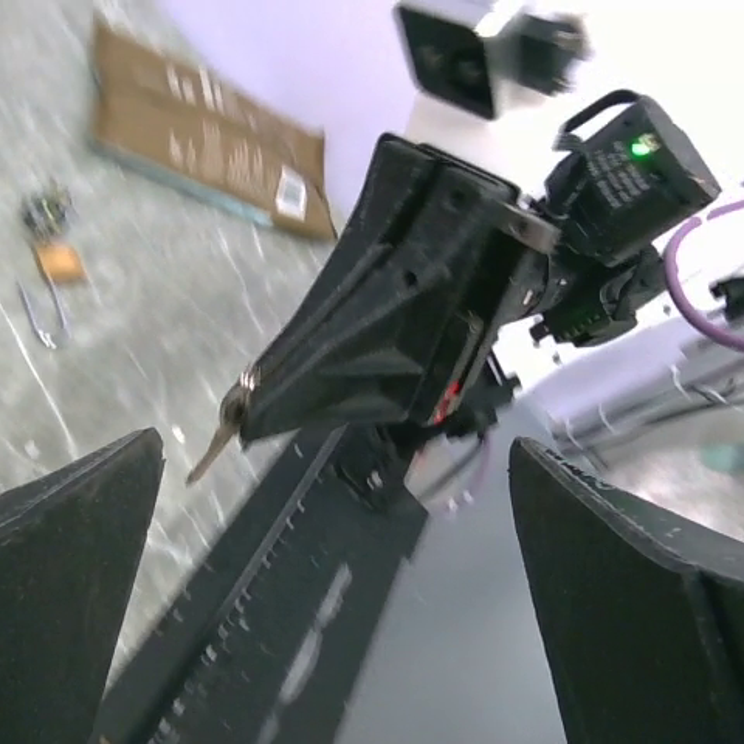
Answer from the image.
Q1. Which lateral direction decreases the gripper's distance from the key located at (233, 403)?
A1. left

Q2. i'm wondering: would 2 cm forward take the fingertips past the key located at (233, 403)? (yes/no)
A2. no

